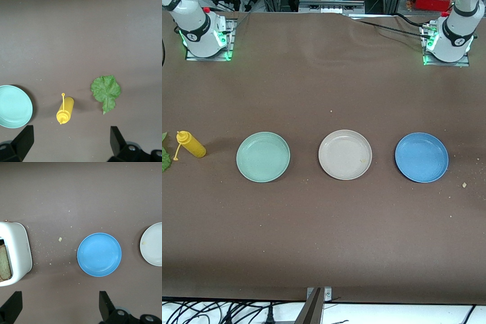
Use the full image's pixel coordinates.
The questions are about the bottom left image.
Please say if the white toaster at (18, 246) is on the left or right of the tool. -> Left.
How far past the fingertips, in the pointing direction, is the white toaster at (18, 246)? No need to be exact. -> 30 cm.
